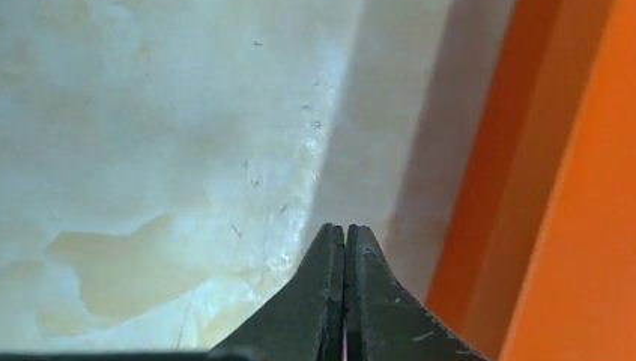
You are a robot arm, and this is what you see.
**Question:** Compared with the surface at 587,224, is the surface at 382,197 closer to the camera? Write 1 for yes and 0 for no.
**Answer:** 0

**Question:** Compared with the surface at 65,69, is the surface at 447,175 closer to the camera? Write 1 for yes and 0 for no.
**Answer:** 0

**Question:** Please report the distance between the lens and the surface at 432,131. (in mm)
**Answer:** approx. 201 millimetres

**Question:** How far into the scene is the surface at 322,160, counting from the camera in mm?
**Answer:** approx. 190 millimetres

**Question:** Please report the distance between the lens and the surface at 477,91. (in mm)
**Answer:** approx. 203 millimetres

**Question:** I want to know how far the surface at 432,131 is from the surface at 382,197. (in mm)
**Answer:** approx. 26 millimetres

